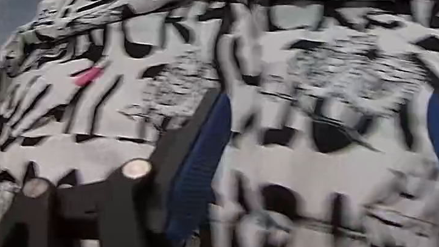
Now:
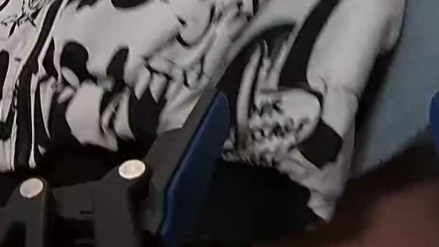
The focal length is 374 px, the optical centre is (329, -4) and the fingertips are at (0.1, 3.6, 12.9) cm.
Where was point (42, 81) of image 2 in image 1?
[239, 218]
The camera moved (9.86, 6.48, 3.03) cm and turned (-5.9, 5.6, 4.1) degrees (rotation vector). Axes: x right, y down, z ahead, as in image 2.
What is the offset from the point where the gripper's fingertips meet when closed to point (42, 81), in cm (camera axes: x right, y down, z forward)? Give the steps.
Match in image 1: (239, 218)
Lens distortion: too large to triangulate
Estimated depth ~ 16.2 cm
Right of the camera ~ -16.3 cm
Down from the camera ~ 4.8 cm
From the fingertips = (right, down, depth) - fingertips = (-16.3, 4.8, 16.2) - (0.1, 3.6, 12.9) = (-16.4, 1.2, 3.3) cm
Between the fingers? no
